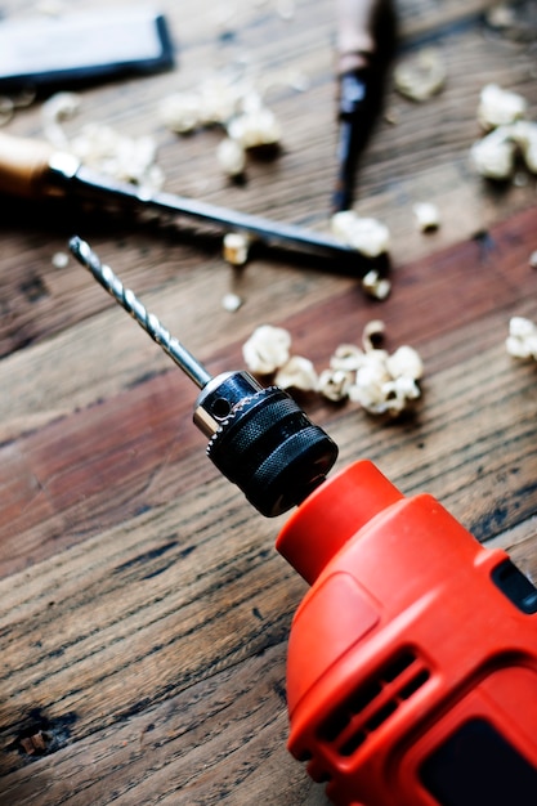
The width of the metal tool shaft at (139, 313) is 6mm.
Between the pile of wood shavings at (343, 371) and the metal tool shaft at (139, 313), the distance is 103mm.
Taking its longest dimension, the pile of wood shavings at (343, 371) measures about 82mm.
